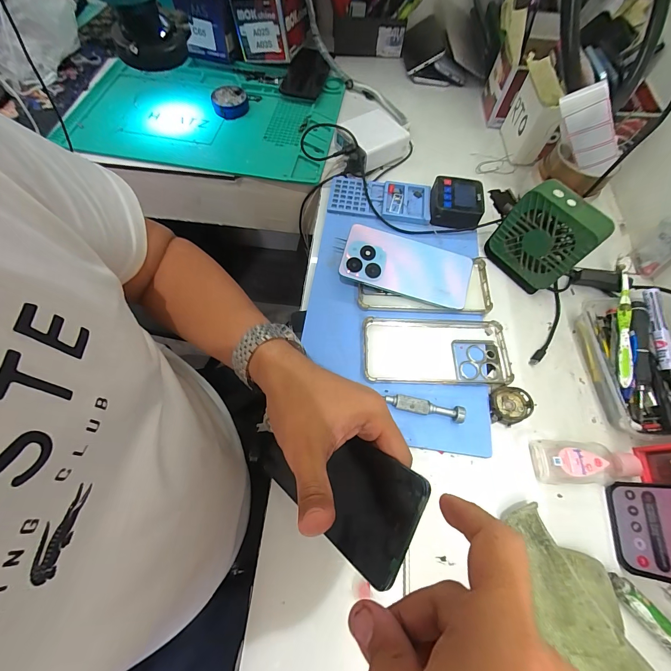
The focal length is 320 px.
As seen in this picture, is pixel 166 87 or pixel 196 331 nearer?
pixel 196 331

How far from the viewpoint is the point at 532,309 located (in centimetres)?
42.0

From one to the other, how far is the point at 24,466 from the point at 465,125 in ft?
2.45

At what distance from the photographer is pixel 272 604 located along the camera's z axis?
280mm

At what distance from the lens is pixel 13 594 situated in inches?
6.69

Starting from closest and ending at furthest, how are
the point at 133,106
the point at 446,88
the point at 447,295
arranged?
the point at 447,295
the point at 133,106
the point at 446,88

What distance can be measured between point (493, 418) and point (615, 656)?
19.1 cm

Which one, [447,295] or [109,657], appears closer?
[109,657]

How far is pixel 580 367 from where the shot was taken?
15.40 inches

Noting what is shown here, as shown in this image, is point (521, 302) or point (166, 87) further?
point (166, 87)

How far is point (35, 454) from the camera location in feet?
0.54

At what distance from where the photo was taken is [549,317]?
41.8cm

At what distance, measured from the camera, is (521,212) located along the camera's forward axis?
14.91 inches

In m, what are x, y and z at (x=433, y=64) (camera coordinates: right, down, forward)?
(0.183, -0.507, 0.595)

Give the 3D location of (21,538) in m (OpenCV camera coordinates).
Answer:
(-0.169, 0.109, 0.171)

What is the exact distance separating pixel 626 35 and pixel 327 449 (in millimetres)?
719

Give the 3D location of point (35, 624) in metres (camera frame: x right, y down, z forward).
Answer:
(-0.171, 0.165, 0.182)

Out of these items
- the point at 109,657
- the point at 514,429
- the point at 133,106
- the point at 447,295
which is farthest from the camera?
the point at 133,106

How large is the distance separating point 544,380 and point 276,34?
0.73 meters

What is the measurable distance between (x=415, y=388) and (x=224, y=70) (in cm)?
72.0

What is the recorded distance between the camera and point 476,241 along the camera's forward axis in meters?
0.46

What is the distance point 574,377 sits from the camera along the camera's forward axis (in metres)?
0.39

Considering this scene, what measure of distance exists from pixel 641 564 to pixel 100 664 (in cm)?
43.8
